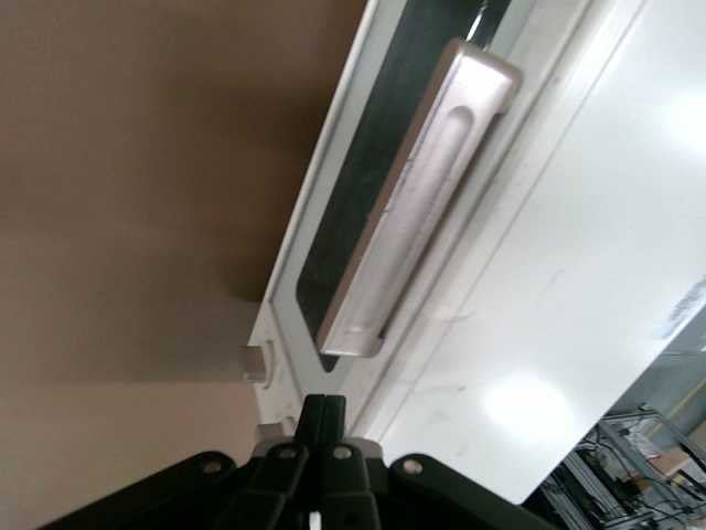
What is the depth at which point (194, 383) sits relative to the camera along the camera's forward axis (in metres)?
0.424

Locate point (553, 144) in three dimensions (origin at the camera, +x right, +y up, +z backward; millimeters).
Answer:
(67, 41, -144)

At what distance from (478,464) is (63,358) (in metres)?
0.338

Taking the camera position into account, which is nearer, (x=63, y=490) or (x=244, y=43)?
(x=244, y=43)

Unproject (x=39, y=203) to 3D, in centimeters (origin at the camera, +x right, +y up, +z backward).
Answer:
(-21.3, 4.1, -28.2)

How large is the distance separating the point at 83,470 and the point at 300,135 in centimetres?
40.7

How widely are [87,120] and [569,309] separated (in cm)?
30.2

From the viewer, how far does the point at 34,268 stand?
0.304m

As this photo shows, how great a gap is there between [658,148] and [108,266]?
350 mm

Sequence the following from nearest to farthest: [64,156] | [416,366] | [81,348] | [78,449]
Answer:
1. [416,366]
2. [64,156]
3. [81,348]
4. [78,449]

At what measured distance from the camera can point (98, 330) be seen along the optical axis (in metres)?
0.351

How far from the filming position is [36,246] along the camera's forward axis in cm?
29.7

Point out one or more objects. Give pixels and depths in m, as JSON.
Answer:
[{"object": "silver bar handle", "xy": [419, 210], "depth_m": 0.159}]

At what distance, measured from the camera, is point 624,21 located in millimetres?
127

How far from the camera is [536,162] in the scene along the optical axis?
14.6 centimetres

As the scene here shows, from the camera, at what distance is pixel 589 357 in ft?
0.790

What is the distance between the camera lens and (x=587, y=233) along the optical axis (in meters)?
0.176

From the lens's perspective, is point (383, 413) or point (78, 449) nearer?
point (383, 413)
